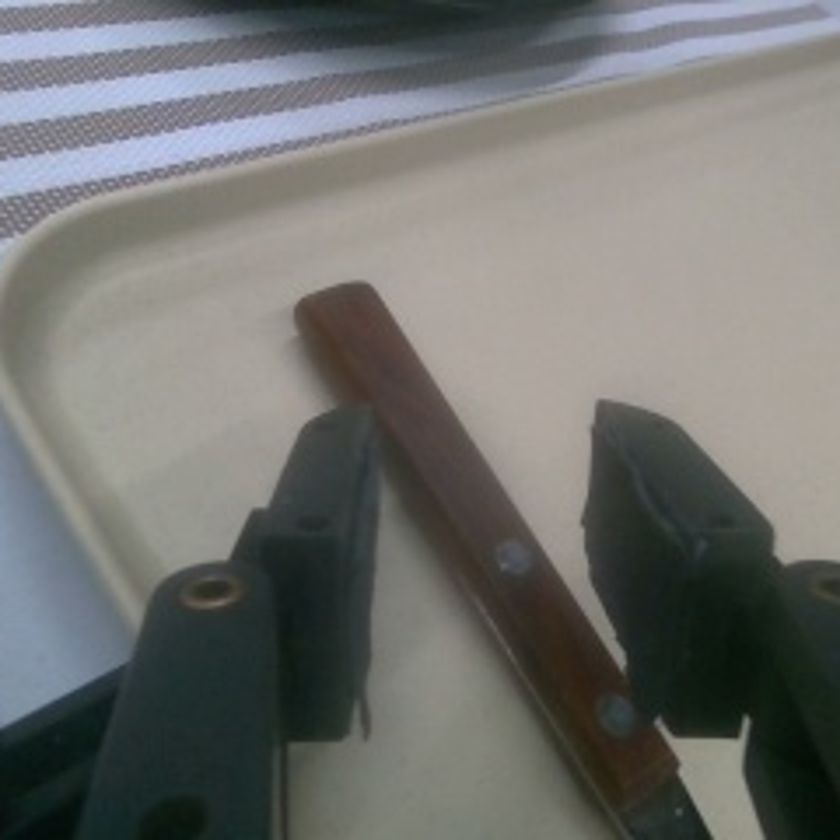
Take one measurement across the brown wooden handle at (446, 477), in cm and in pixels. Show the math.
Actual span ≈ 10.0 cm
Edge pixels: (330, 292), (647, 799)
Apparent span = √((647 - 330)² + (799 - 292)²) = 598 px
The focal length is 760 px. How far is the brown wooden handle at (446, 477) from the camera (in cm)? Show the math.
Distance = focal length × actual span / apparent span = 760 × 10.0 / 598 = 12.7 cm
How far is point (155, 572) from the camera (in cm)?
11.5
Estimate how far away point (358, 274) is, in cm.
16.4
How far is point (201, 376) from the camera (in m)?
0.138
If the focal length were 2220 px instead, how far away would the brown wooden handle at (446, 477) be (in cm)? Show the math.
Distance = focal length × actual span / apparent span = 2220 × 10.0 / 598 = 37.1 cm
